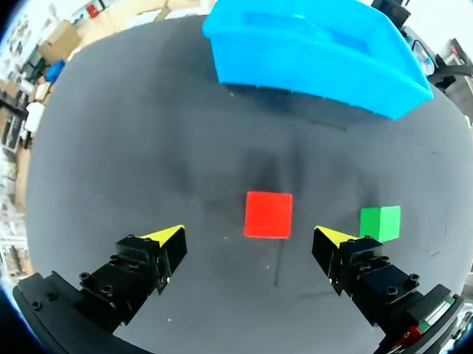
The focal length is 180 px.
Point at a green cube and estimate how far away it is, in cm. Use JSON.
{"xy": [379, 221], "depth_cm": 11.0}
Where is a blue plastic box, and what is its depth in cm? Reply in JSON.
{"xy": [284, 34], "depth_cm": 9.5}
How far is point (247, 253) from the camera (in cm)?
12.8
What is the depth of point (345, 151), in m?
0.151
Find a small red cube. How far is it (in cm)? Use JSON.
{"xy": [269, 210], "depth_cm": 10.9}
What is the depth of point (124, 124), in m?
0.147
